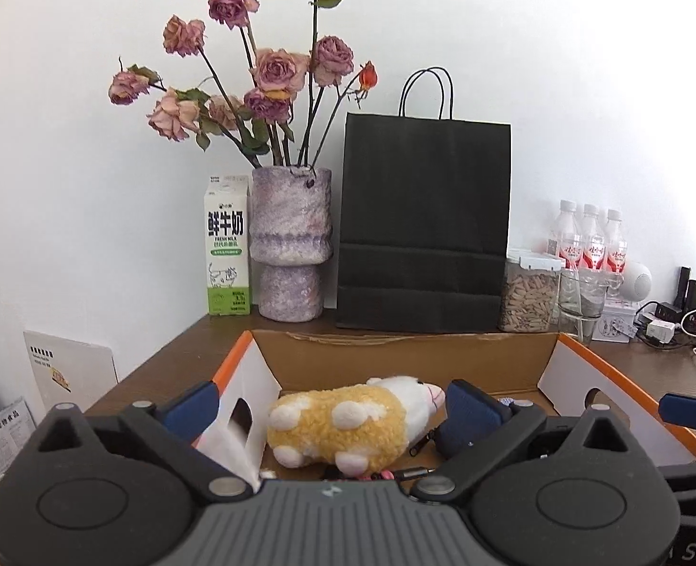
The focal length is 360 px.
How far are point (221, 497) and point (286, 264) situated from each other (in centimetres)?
47.7

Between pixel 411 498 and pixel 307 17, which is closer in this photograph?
pixel 411 498

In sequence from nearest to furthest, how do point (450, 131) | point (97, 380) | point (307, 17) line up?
1. point (450, 131)
2. point (307, 17)
3. point (97, 380)

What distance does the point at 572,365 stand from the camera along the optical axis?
0.983 feet

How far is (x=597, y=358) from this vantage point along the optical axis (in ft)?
0.874

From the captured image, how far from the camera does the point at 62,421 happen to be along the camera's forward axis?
0.221 ft

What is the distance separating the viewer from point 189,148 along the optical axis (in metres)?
0.610

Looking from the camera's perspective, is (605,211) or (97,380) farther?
(97,380)

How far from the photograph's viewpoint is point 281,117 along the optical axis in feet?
1.409

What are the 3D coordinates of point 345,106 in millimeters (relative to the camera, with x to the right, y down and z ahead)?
(-3, -307, 567)

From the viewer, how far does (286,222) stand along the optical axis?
503mm

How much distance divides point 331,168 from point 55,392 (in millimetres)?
1042

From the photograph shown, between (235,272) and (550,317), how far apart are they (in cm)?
52.5

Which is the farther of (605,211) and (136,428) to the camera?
(605,211)

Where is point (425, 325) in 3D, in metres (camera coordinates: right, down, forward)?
(0.118, 0.063, 0.530)

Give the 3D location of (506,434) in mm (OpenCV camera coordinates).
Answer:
(41, 38, 78)

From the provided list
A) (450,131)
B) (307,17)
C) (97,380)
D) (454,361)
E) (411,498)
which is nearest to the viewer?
(411,498)

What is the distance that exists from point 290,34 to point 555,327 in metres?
0.700

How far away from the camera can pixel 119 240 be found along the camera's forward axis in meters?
0.663

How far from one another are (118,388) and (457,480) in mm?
384

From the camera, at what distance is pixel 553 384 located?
0.321 meters

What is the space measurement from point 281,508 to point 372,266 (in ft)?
1.558

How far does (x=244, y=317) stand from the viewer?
1.858 feet
